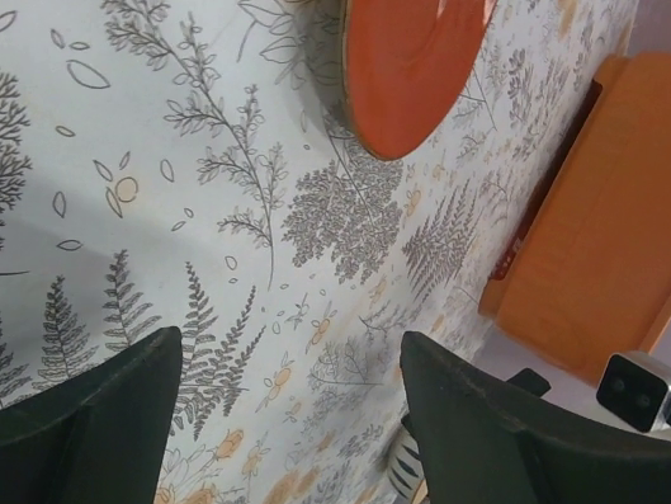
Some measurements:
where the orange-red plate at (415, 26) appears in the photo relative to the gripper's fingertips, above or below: above
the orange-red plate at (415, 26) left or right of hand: right
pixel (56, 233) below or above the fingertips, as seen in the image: above
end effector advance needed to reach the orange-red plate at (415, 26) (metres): 0.115
